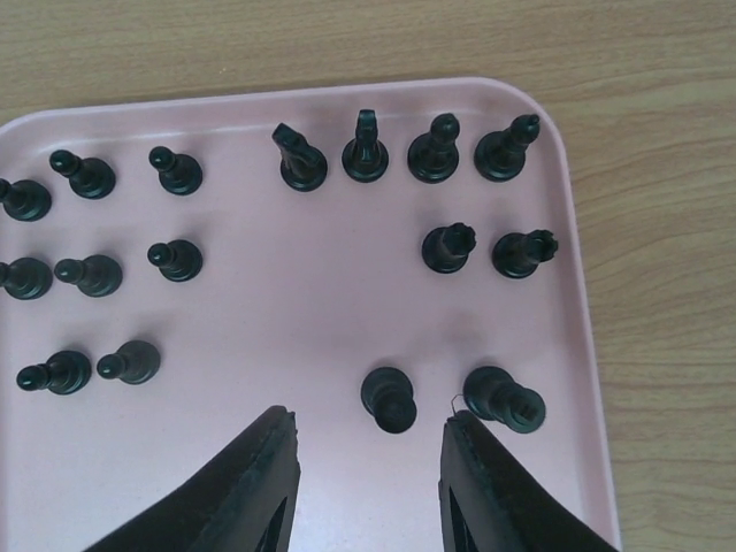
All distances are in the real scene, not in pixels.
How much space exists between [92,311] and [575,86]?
20.9cm

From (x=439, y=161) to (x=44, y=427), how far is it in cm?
17.3

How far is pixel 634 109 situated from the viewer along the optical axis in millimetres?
184

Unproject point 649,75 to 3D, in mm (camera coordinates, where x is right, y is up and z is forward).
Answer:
(117, 83, 185)

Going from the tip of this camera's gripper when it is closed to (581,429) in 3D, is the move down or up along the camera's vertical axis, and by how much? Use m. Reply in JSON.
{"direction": "down", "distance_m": 0.022}

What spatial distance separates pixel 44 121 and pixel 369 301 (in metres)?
0.136

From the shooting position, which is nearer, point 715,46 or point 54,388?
point 54,388

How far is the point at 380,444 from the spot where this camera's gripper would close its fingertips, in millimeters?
74

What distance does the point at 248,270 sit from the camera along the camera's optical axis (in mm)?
169

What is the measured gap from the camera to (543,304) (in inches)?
6.72

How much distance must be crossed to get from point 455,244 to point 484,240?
0.030 meters

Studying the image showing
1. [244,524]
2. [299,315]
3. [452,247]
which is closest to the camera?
[244,524]

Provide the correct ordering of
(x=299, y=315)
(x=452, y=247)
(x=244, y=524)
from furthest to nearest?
(x=299, y=315) → (x=452, y=247) → (x=244, y=524)

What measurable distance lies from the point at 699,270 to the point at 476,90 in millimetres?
114

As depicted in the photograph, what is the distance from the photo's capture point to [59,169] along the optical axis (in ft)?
0.489

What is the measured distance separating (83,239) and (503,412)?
161 mm

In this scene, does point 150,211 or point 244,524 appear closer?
point 244,524

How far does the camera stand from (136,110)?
0.164 m

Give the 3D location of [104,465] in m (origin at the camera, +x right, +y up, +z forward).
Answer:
(-0.095, -0.068, 0.160)

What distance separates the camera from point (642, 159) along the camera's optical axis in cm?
18.2

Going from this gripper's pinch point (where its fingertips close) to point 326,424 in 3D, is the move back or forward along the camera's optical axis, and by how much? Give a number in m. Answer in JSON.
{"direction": "forward", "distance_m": 0.069}

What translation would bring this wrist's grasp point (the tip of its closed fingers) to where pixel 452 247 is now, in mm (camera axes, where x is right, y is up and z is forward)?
(26, 43, 51)

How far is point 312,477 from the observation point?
0.532 ft

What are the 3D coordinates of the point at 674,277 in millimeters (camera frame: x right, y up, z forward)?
(122, -1, 177)

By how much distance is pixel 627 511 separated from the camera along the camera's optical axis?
16.8 centimetres

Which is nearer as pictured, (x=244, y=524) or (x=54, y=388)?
(x=244, y=524)

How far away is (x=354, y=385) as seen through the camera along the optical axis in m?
0.166
